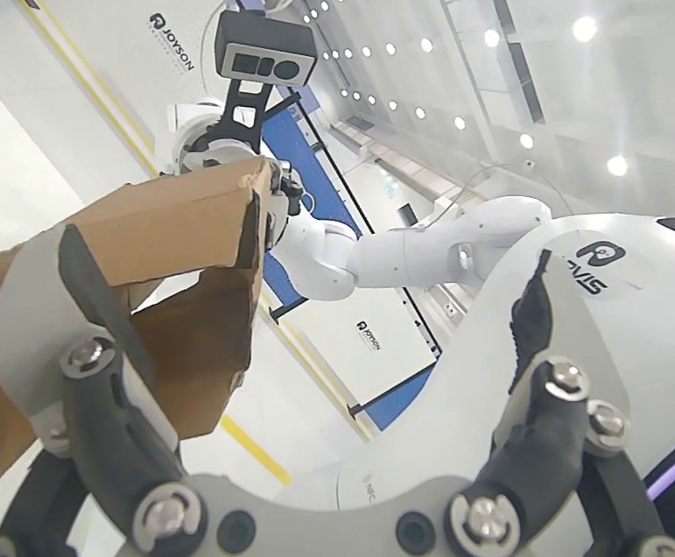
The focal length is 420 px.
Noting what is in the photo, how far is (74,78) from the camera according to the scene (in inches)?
97.29

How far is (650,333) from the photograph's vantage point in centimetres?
28.8

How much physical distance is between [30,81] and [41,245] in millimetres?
2543

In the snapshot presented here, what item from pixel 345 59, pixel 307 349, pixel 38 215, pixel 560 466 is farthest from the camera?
pixel 345 59

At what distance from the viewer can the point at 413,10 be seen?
594.5 cm

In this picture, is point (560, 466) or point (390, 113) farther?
point (390, 113)

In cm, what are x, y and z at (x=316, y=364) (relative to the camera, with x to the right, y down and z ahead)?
(-19.4, 78.7, 394.4)

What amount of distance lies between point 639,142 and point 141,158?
16.766ft

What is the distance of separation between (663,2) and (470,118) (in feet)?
10.43

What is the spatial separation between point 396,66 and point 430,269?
743.5 centimetres

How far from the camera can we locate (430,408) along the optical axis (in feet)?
1.41

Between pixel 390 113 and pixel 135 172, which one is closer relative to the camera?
pixel 135 172

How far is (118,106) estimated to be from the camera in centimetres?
271.2

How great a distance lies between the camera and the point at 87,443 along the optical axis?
6.9 centimetres

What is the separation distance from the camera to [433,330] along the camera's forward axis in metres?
4.18

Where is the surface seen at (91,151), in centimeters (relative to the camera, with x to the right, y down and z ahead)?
(-134.2, -68.4, 217.6)

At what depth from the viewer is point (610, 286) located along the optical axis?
315mm

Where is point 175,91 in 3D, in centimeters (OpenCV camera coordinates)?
(-110.8, -127.2, 271.5)

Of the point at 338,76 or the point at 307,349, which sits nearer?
the point at 307,349

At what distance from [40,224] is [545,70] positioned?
5811 mm

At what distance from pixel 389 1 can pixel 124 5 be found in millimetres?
5124

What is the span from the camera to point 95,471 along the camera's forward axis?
0.07m

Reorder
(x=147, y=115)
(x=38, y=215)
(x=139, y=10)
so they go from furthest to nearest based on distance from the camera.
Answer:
(x=147, y=115) → (x=139, y=10) → (x=38, y=215)
